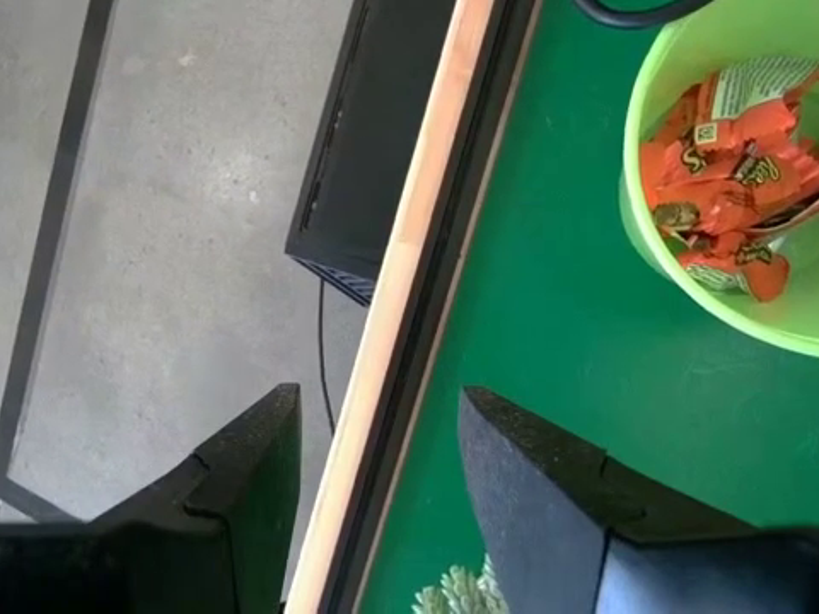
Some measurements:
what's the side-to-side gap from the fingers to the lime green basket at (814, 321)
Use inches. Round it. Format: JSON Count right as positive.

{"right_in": 7}

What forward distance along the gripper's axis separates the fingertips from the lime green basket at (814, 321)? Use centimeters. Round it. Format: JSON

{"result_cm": 11}

